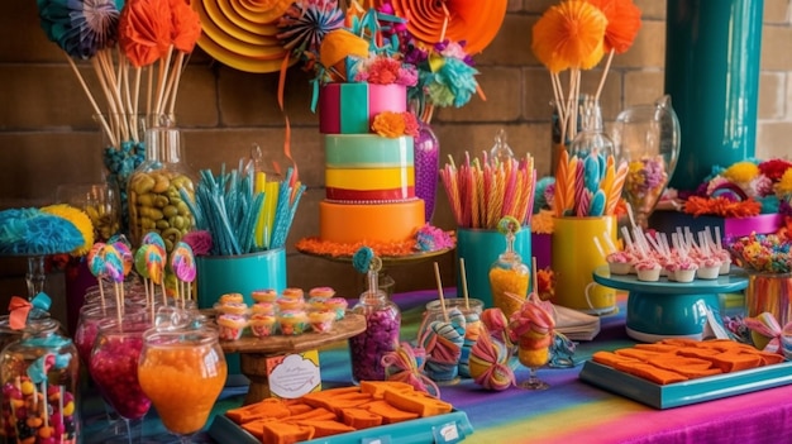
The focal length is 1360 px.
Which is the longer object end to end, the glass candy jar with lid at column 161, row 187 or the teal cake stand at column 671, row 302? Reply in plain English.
The teal cake stand is bigger in reality.
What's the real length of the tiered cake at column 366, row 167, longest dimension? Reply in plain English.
I'd guess 0.35 metres.
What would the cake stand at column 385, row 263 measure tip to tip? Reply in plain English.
It measures roughly 0.33 metres.
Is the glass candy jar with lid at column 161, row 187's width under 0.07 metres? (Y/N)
N
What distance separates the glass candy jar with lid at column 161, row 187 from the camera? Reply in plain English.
About 2.75 metres.
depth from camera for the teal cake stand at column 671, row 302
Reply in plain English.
2.87 metres, roughly.
